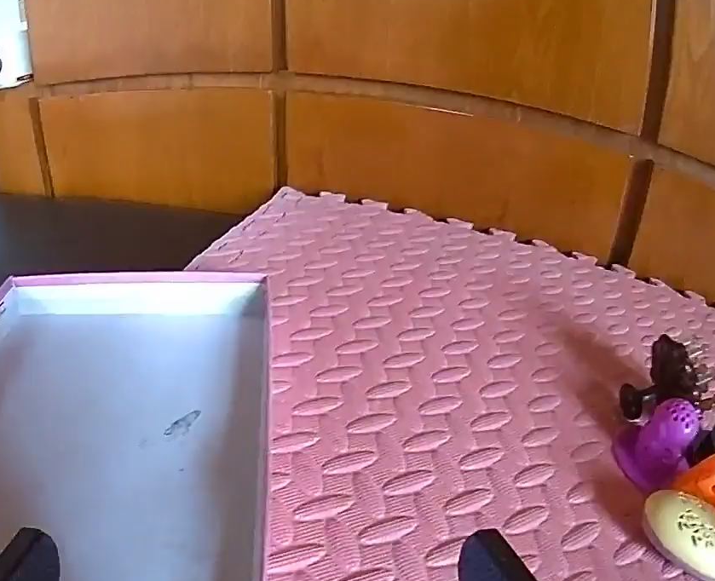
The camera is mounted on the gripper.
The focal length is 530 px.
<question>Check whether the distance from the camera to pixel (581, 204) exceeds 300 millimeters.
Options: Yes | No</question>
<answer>Yes</answer>
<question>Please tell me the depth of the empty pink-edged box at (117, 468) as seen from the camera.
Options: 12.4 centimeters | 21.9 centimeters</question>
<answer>21.9 centimeters</answer>
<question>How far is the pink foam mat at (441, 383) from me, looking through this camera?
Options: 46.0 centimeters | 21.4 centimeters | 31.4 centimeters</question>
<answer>31.4 centimeters</answer>
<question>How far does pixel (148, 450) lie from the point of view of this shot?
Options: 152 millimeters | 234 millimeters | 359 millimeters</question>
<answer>234 millimeters</answer>
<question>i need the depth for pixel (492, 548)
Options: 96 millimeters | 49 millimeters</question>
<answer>96 millimeters</answer>
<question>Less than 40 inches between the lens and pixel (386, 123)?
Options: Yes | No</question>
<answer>Yes</answer>
